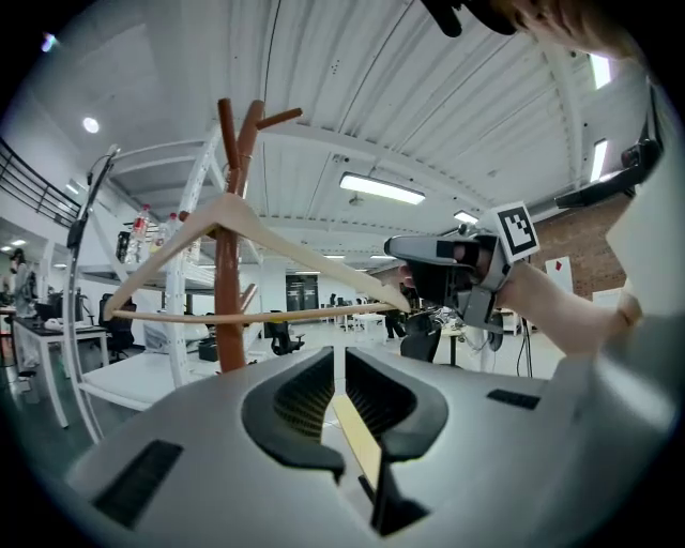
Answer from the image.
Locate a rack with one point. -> (227, 268)
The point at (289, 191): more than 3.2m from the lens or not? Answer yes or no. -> No
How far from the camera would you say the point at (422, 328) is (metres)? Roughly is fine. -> 1.1
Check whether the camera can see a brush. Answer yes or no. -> No
